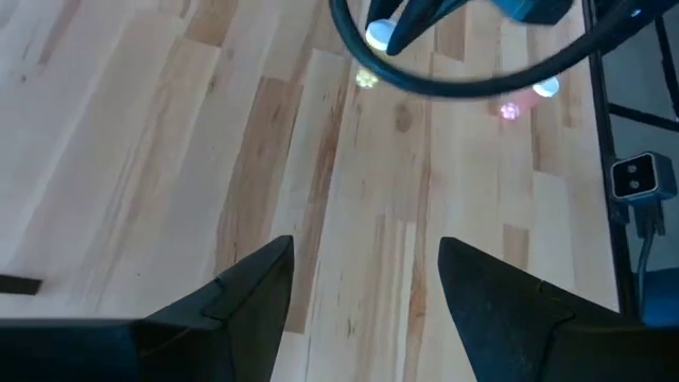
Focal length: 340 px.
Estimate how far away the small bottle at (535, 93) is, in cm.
33.5
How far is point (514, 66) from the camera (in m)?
0.419
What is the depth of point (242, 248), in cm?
28.5
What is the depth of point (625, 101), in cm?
165.5
